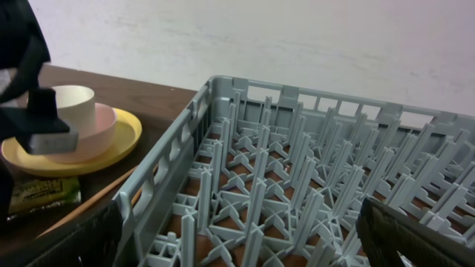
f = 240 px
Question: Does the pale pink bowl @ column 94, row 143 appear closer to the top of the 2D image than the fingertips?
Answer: Yes

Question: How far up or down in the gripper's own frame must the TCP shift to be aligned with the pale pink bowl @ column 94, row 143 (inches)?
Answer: Down 3.3 in

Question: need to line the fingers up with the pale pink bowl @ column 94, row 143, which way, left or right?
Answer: Left

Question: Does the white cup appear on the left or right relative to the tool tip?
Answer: Left

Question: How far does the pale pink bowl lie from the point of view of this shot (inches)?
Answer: 13.2 in

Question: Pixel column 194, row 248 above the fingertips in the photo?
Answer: No

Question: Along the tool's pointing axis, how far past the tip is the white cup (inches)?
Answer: 10.3 in

